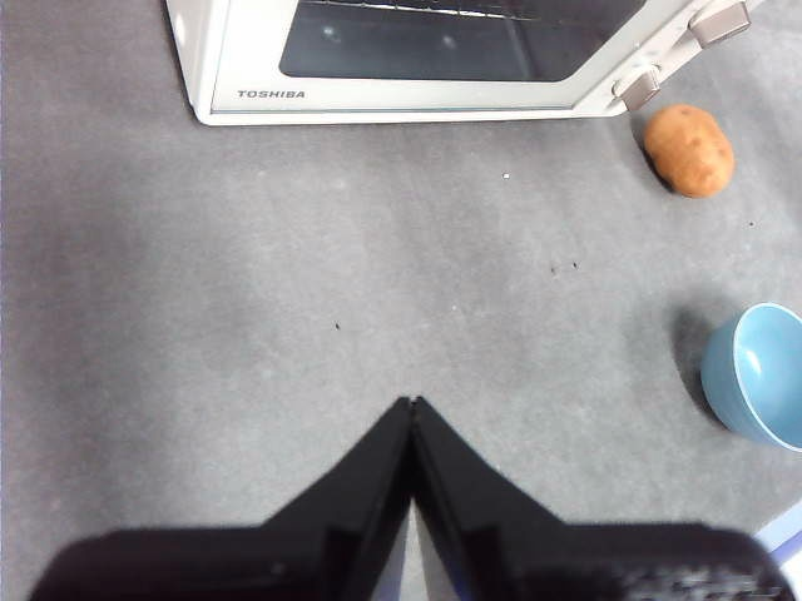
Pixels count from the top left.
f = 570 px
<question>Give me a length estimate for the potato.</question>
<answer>9.2 centimeters, roughly.</answer>
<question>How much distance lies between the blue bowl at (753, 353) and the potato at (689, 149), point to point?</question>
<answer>I'd say 19.2 centimeters.</answer>
